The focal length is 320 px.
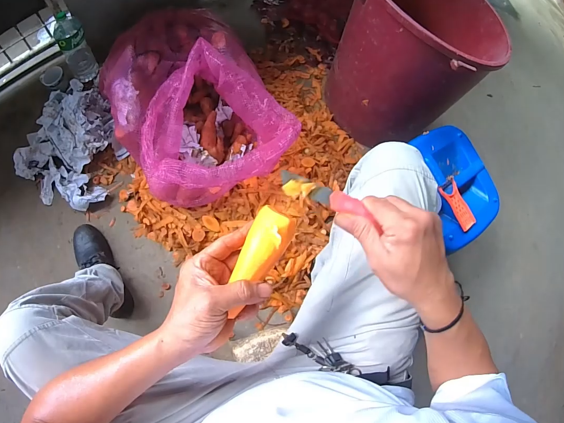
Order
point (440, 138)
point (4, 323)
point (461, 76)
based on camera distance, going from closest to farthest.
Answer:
1. point (4, 323)
2. point (461, 76)
3. point (440, 138)

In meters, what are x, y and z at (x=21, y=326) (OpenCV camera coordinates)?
(-0.330, 0.161, 0.295)

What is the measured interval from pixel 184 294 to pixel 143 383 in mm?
123

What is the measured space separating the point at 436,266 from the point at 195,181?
21.57 inches

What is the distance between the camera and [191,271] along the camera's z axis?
0.31m

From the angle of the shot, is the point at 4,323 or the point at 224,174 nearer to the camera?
the point at 4,323

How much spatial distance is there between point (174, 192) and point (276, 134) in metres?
0.29

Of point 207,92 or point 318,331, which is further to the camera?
point 207,92

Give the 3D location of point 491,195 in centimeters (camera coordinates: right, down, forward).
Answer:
(53.0, -3.0, 68.1)

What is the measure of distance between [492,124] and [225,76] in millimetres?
1161

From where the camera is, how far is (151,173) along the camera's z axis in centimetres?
70.3

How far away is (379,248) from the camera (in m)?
0.30

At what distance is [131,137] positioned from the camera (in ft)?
2.39

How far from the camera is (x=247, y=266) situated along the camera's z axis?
314 millimetres

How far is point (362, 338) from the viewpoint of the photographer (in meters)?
0.42

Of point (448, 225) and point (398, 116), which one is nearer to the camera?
point (448, 225)

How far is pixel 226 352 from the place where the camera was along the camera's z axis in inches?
23.41

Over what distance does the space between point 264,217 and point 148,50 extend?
0.69 metres

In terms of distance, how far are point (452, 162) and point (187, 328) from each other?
70.2cm

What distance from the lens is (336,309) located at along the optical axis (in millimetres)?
458

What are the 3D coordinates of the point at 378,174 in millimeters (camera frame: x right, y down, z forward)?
(147, -54, 470)

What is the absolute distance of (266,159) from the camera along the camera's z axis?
72.1 cm

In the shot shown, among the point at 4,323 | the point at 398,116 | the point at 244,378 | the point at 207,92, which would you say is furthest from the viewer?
the point at 207,92
